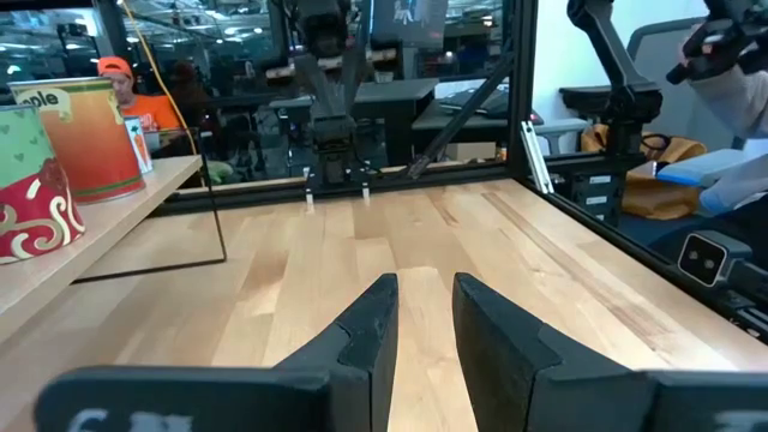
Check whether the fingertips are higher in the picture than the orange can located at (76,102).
No
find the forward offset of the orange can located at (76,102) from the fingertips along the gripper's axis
8.5in
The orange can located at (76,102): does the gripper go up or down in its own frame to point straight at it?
Up
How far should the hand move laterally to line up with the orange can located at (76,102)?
Left by 10.0in
